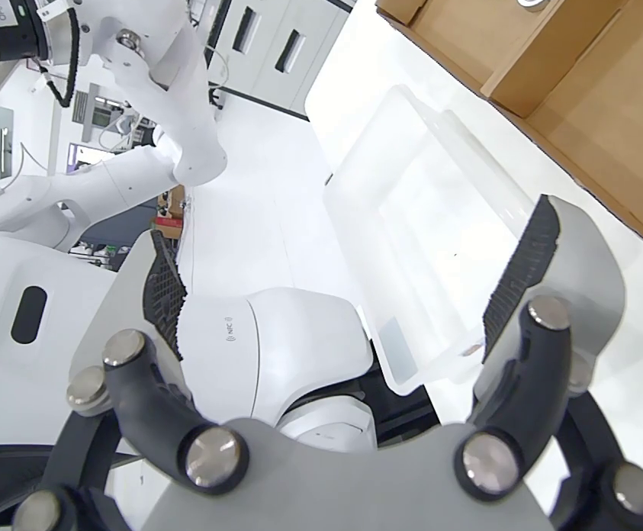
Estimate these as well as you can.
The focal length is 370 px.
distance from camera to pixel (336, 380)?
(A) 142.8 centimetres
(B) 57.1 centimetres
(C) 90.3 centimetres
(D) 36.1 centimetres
B
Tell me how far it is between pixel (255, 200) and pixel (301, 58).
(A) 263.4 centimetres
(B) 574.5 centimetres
A
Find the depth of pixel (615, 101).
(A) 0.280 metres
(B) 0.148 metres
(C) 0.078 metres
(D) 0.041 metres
A
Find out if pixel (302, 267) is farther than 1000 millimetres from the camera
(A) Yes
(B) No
A
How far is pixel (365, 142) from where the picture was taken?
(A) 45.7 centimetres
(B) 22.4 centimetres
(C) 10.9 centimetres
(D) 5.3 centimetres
A
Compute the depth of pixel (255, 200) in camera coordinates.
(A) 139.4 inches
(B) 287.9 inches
A
